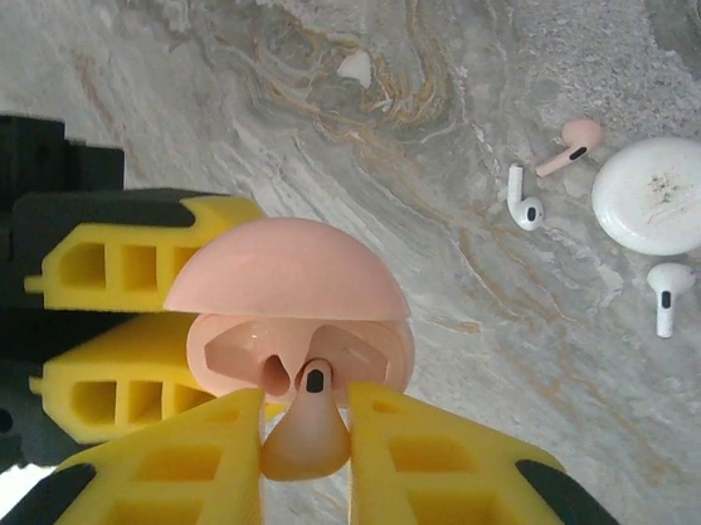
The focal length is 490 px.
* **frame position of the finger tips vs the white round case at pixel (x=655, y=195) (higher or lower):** lower
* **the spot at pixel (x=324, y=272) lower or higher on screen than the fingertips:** higher
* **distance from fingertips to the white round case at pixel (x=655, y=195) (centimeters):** 18.4
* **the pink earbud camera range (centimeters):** 7.6
